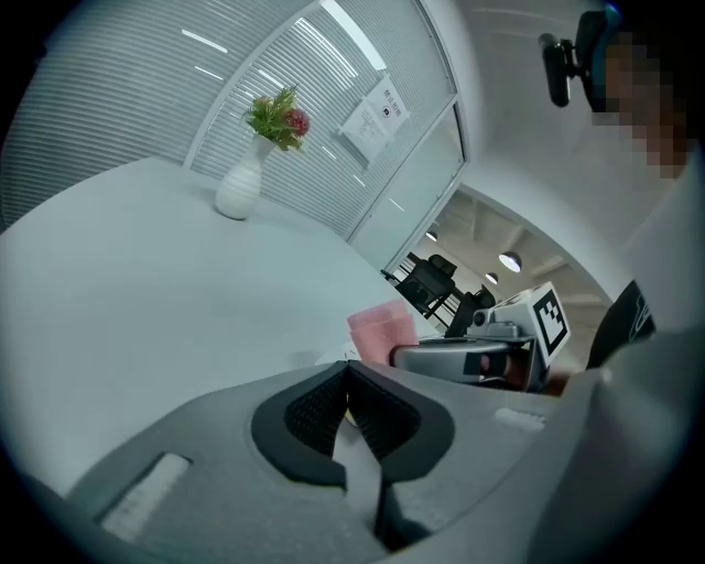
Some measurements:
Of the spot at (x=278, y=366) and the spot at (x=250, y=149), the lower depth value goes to the spot at (x=278, y=366).
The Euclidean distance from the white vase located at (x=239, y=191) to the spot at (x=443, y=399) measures 46.1 centimetres.
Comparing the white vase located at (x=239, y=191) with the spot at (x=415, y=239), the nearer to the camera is the white vase located at (x=239, y=191).
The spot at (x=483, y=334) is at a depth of 15.3 centimetres.
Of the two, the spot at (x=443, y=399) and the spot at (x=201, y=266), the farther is the spot at (x=201, y=266).
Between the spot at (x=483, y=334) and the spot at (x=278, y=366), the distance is 22.3 centimetres.
